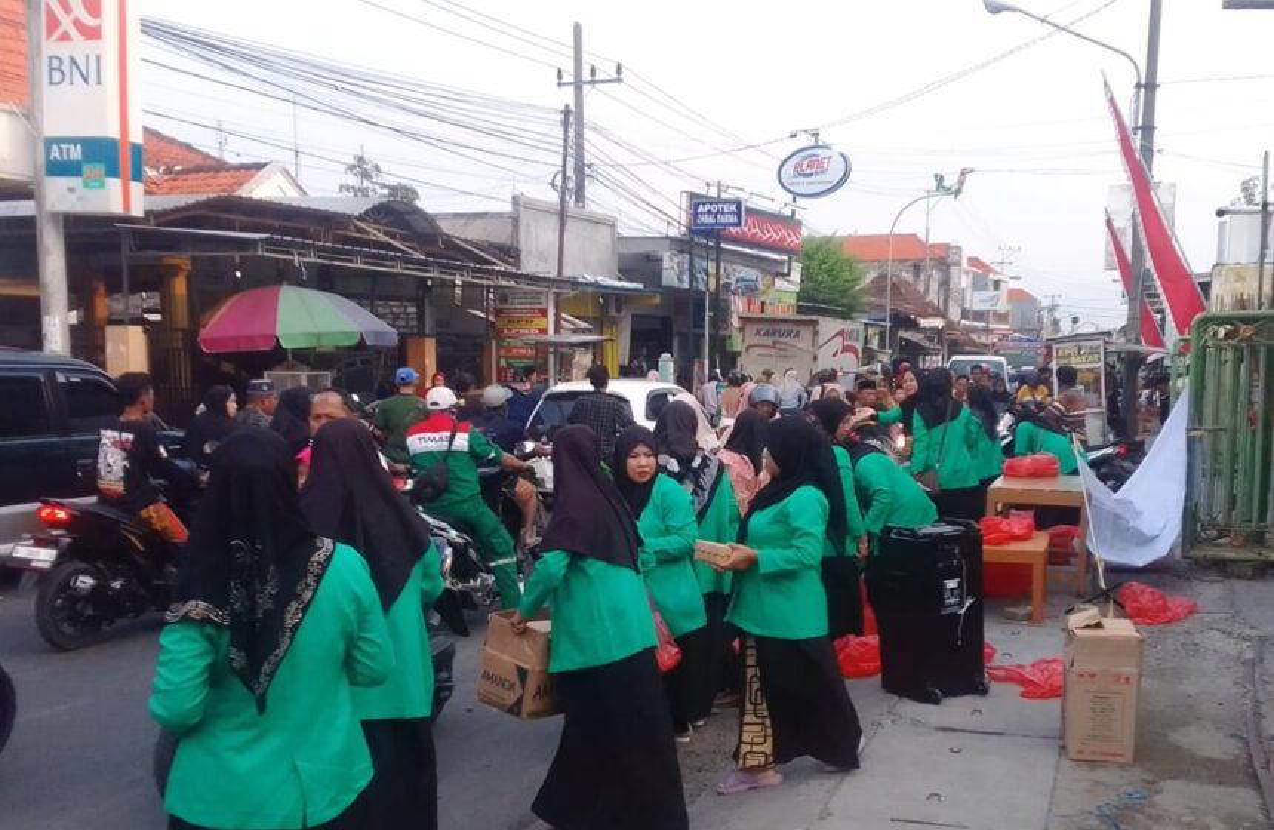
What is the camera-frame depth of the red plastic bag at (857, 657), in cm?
703.5
